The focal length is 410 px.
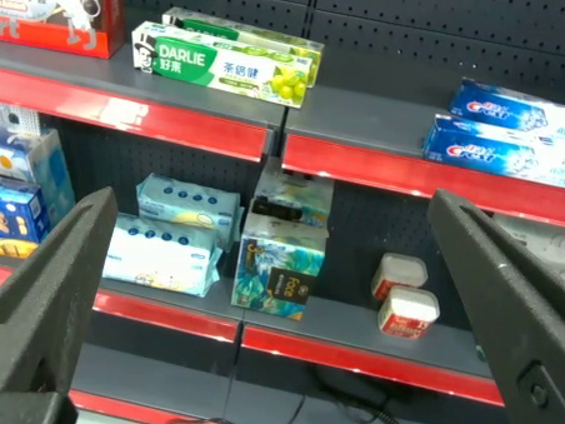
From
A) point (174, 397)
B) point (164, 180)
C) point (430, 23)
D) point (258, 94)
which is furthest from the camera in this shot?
point (174, 397)

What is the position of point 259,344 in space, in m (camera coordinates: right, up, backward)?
(-0.042, -0.241, -0.738)

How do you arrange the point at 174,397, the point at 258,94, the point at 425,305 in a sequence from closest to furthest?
the point at 258,94 → the point at 425,305 → the point at 174,397

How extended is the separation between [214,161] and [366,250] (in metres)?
0.366

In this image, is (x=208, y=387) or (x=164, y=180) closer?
(x=164, y=180)

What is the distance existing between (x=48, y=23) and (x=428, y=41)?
0.550 m

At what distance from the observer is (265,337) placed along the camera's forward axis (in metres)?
0.734

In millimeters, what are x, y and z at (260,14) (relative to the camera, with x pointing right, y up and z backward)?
(-36, 318, -662)

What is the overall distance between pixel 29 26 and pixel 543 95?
758 mm

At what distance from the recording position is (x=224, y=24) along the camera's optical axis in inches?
21.41

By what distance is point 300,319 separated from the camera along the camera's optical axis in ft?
2.495

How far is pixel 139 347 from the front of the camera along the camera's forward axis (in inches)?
40.03

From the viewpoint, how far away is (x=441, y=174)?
18.71 inches

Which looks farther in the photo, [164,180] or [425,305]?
[164,180]

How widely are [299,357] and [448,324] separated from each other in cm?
31.4

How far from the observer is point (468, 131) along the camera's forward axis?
0.460 metres

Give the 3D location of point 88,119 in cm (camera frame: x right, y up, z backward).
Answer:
(-22.9, 10.9, -46.3)

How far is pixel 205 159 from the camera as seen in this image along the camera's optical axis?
80.6 cm

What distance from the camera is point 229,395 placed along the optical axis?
0.996 m

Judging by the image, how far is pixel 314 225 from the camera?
66.9cm

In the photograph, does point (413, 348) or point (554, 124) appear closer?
point (554, 124)

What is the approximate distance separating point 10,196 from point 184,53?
15.73 inches
